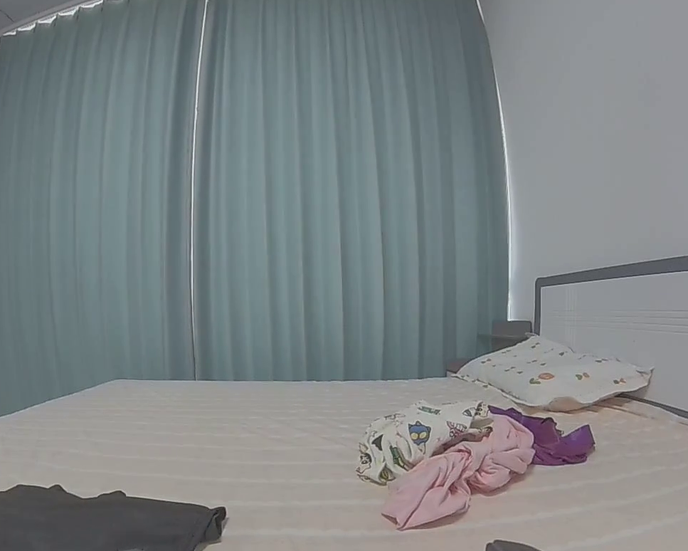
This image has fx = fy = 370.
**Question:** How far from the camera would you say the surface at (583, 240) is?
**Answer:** Estimated at 55.0 inches.

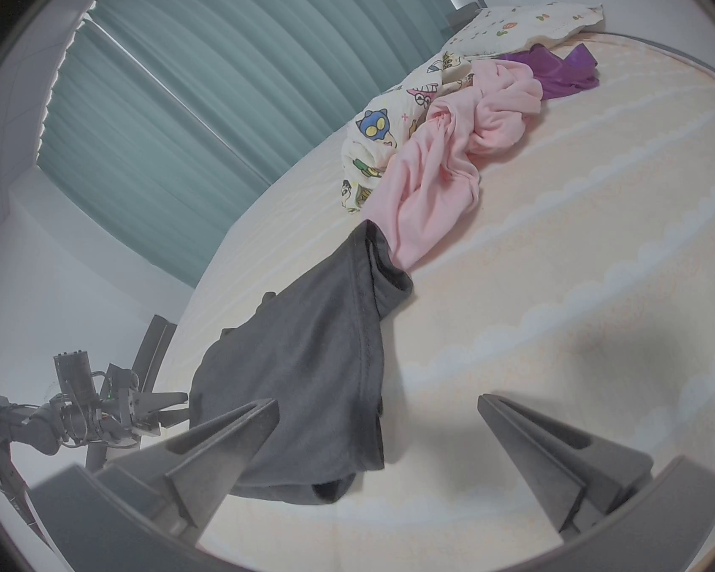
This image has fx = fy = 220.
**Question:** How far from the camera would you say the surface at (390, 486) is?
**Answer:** Estimated at 3.7 inches.

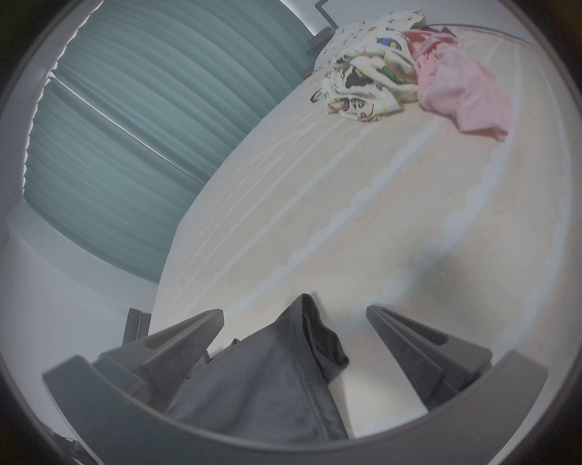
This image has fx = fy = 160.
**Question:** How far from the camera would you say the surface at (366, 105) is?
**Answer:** Estimated at 6.7 inches.

